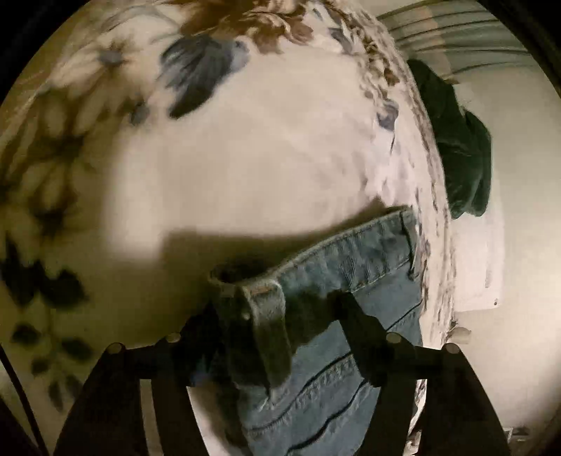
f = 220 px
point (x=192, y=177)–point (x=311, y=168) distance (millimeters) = 66
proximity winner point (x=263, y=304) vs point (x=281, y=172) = point (x=263, y=304)
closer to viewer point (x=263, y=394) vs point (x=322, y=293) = point (x=263, y=394)
